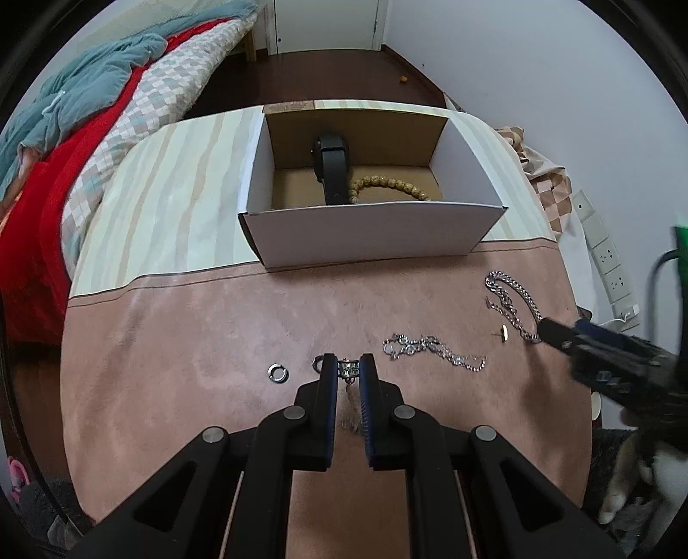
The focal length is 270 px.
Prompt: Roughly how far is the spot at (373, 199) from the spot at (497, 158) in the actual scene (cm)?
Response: It's about 21.5 centimetres.

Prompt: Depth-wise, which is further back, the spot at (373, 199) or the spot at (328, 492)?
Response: I'd go with the spot at (373, 199).

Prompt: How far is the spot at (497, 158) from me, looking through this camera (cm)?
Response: 28.7 centimetres or so.

